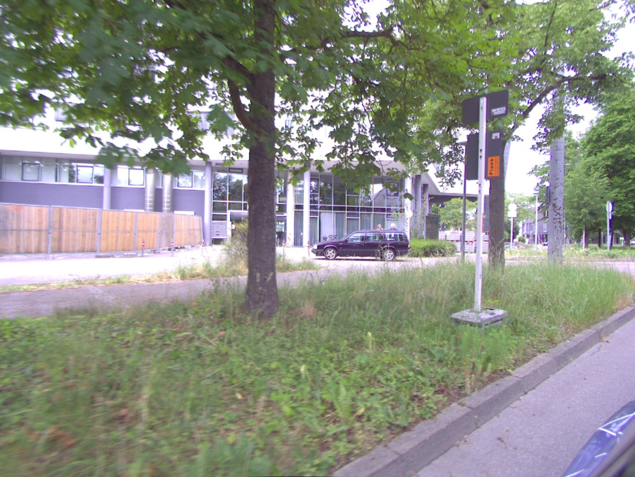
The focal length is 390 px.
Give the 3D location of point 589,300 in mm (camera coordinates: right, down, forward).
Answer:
(4155, 907, 6287)

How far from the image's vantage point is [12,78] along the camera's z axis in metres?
2.18

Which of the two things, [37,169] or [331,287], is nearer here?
[331,287]

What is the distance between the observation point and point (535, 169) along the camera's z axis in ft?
131

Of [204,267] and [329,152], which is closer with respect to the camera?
[329,152]

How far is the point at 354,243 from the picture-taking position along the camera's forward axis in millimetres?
18878

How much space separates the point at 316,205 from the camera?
3376 centimetres

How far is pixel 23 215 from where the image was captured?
1541 cm

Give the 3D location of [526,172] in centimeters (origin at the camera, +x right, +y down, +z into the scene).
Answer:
(2056, -625, 4018)

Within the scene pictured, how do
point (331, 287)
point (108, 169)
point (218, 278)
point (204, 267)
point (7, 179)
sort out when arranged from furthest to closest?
point (7, 179) > point (204, 267) > point (331, 287) > point (218, 278) > point (108, 169)

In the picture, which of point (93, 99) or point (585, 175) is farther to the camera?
point (585, 175)

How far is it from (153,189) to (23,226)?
14.5 meters

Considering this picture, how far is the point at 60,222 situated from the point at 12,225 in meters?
1.72

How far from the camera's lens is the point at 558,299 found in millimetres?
6348

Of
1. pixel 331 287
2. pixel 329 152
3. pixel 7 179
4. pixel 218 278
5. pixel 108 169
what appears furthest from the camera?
pixel 7 179

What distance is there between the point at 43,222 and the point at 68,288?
1032 cm

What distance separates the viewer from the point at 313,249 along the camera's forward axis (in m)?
19.0

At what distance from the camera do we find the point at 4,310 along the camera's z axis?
19.6 ft

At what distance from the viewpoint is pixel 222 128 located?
3.14 metres

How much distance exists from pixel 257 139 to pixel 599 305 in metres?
6.26

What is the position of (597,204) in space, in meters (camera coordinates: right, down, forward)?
(17.01, -2.02, 25.07)

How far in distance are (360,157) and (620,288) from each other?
578 centimetres

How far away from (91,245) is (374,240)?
13563mm
